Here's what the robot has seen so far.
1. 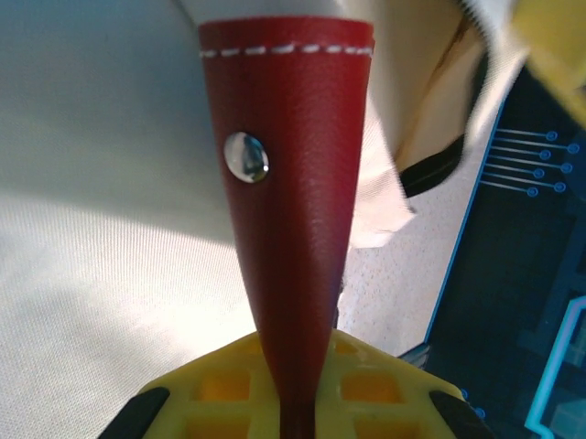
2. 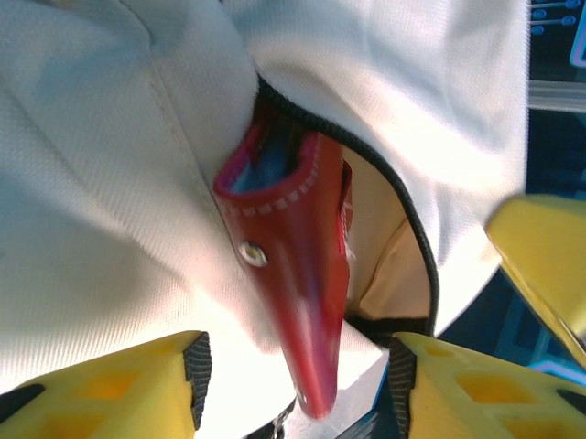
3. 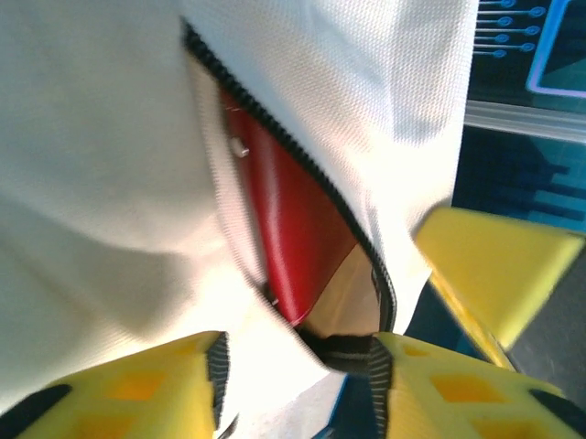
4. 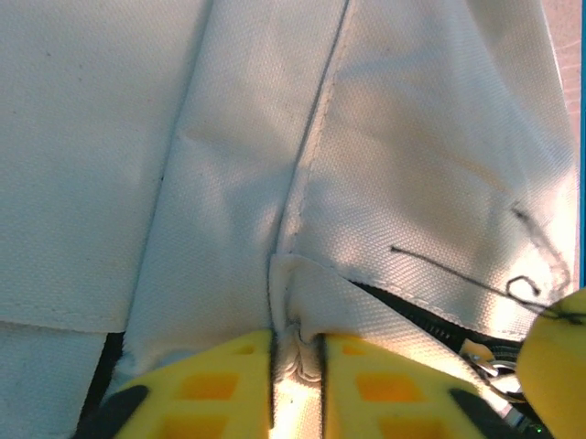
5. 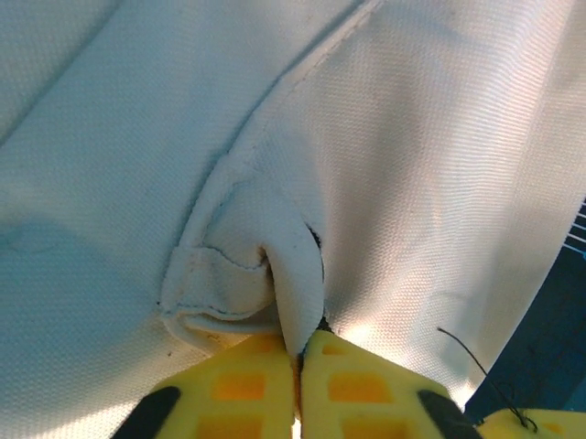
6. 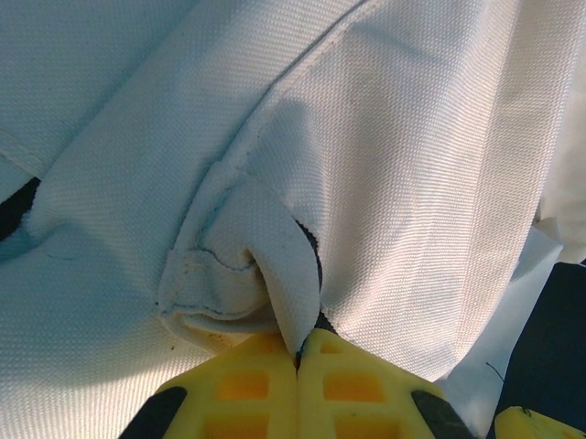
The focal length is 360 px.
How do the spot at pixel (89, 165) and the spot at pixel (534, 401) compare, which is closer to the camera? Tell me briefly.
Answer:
Closer: the spot at pixel (89, 165)
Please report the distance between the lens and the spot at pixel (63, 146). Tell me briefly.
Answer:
Maybe 7.8 centimetres.
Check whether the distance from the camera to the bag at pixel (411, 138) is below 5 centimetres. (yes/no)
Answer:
No
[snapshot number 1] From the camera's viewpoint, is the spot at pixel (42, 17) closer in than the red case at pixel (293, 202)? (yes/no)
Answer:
No
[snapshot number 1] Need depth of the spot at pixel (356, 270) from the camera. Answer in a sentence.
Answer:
The depth is 39.6 centimetres.
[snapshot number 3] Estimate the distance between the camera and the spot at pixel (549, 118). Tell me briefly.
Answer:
Around 68.8 centimetres.
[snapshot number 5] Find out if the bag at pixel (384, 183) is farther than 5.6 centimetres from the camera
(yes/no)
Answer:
Yes
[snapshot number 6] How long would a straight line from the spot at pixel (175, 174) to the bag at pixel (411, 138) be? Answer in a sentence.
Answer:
The distance is about 6.4 centimetres.
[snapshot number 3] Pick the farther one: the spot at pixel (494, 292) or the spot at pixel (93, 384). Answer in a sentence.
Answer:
It's the spot at pixel (494, 292).
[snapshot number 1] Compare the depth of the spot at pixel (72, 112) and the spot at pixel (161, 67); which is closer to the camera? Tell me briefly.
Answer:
Should be the spot at pixel (72, 112).
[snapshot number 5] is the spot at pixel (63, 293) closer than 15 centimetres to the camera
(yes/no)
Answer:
Yes
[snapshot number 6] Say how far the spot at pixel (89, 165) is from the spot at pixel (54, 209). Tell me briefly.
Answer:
About 1.3 centimetres.
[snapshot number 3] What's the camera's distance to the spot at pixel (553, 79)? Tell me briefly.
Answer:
Somewhere near 60.9 centimetres.
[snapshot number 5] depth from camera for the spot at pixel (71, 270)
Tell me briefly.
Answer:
Approximately 7.4 centimetres.
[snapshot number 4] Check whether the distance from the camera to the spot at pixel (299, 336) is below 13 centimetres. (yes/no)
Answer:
Yes
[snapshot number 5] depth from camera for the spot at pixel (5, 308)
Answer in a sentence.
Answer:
I'd say 6.9 centimetres.
